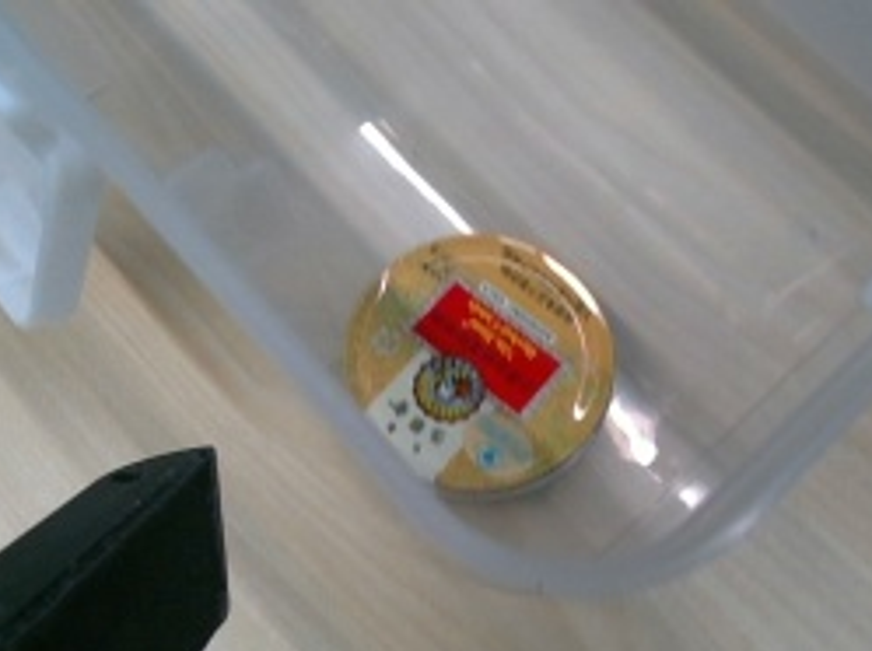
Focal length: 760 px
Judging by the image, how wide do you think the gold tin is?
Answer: 7.3 cm
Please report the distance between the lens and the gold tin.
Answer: 20.7 cm
